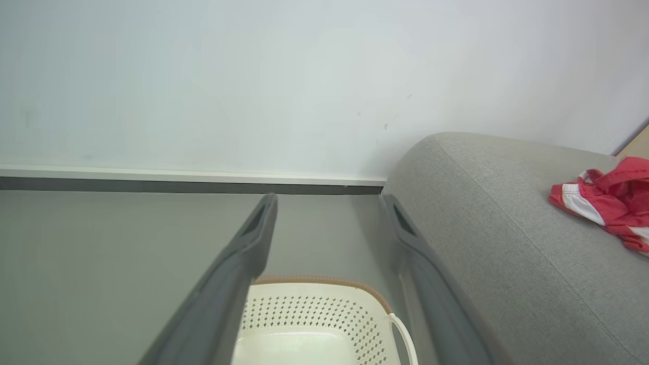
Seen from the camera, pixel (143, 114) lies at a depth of fifty-two centimetres.
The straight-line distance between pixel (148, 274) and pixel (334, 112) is fifty-four centimetres.
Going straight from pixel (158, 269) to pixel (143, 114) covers thirty-two centimetres.
